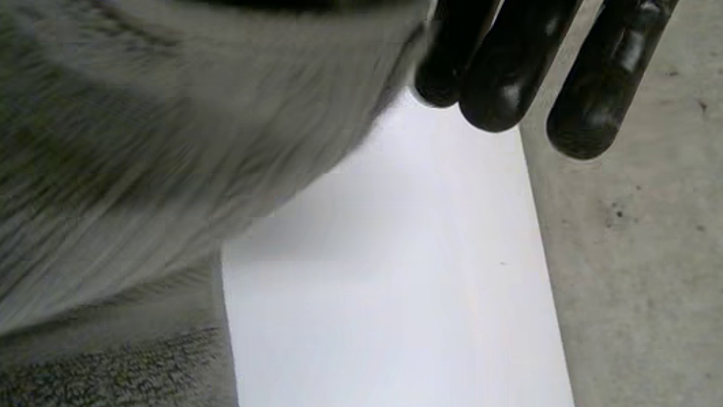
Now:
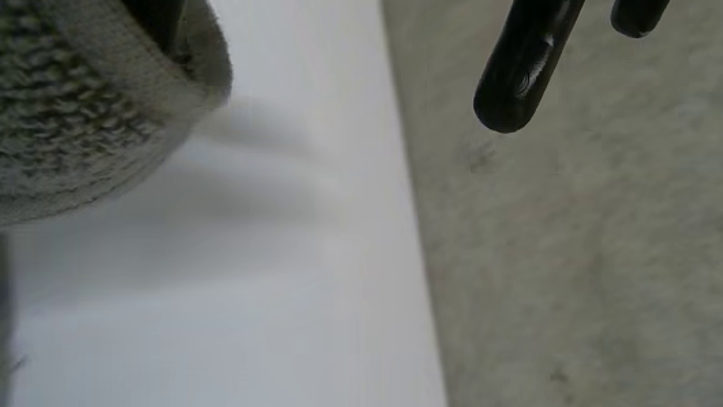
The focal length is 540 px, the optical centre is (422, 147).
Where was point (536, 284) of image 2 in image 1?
[683, 350]
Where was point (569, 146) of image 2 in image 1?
[716, 204]
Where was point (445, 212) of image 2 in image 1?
[579, 268]
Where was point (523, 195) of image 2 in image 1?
[665, 254]
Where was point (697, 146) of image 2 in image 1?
out of view
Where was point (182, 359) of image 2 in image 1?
out of view
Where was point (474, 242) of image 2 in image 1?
[611, 301]
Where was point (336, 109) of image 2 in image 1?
[472, 174]
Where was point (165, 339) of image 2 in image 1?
out of view
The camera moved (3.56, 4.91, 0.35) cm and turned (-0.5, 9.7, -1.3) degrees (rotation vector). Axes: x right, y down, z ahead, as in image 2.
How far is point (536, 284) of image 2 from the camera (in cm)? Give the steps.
Match in image 1: (683, 350)
Lens distortion: small
Without the rotation = (683, 350) rotated by (0.5, -9.7, 1.3) degrees = (573, 337)
Disparity in y = 337 - 284 = 53 px
Pixels from centre = 337 - 147 = 190 px
Depth = (focal length · move down - pixels from centre · move ahead) / disparity = (540 · 4.91 - 190 · 0.35) / 53 = (2651.4 - 66.5) / 53 = 2584.9 / 53 = 48.8 cm
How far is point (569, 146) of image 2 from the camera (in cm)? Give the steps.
Match in image 1: (716, 204)
Lens distortion: small
Without the rotation = (716, 204) rotated by (0.5, -9.7, 1.3) degrees = (605, 200)
Disparity in y = 200 - 146 = 54 px
Pixels from centre = 200 - 147 = 53 px
Depth = (focal length · move down - pixels from centre · move ahead) / disparity = (540 · 4.91 - 53 · 0.35) / 54 = (2651.4 - 18.55) / 54 = 2632.85 / 54 = 48.8 cm
